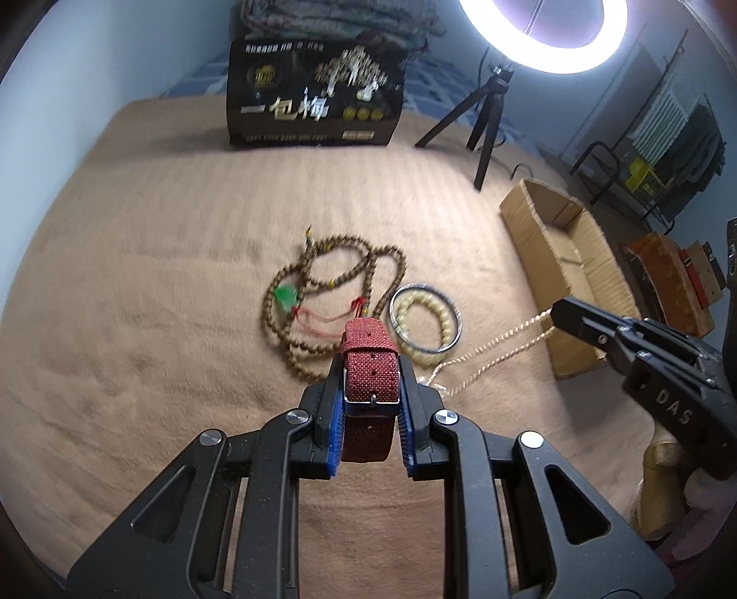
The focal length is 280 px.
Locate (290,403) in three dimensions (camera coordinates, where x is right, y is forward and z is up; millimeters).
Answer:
(-57, 191, -82)

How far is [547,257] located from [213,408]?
1.151ft

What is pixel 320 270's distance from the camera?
0.255 metres

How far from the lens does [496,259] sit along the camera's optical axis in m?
0.321

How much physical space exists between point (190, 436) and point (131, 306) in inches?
4.97

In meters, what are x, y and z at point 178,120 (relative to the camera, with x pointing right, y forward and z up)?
(-0.316, 0.326, 0.280)

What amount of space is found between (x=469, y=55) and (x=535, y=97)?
55.8 cm

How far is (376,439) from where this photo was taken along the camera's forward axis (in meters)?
0.099

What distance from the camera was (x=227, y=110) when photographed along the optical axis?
0.264m

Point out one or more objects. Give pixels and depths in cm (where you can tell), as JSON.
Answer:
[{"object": "brown bead necklace", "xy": [323, 295]}, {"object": "tan blanket", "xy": [138, 277], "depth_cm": 20.1}, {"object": "thin bangle", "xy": [424, 323]}, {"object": "black printed carton", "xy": [318, 102], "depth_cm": 30.3}, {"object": "red woven watch strap", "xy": [366, 339], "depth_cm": 11.3}]

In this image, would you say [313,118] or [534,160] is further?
[534,160]

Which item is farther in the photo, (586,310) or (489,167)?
(489,167)

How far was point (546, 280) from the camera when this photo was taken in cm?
27.7

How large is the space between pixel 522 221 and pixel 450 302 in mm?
160

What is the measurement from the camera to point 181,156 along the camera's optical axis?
287 mm

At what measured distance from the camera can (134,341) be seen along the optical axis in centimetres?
17.4

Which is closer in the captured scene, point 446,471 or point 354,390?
point 446,471

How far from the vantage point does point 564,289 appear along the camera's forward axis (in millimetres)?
244
